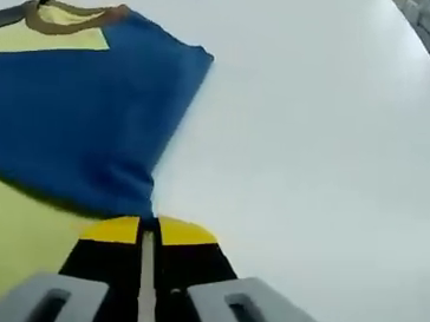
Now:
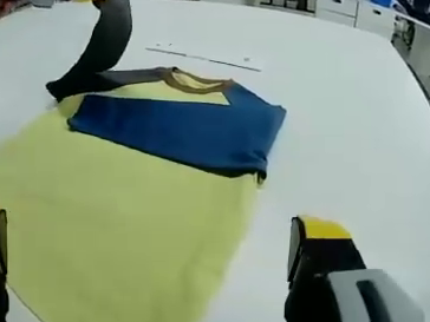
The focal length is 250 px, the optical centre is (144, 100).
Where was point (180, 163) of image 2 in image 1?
[40, 198]
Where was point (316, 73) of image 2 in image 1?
[294, 3]
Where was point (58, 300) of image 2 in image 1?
out of view
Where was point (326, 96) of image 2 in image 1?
[317, 39]
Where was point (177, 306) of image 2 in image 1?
out of view
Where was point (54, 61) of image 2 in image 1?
out of view
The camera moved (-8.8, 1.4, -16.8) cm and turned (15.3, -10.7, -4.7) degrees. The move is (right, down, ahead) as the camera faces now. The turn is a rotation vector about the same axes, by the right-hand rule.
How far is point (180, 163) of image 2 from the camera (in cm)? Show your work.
Same point in image 1: (40, 198)
Lens distortion: too large to triangulate
Depth by eye ≈ 29.1 cm
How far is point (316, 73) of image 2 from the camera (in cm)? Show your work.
Same point in image 1: (294, 3)
Lens distortion: too large to triangulate
Depth by eye ≈ 43.8 cm
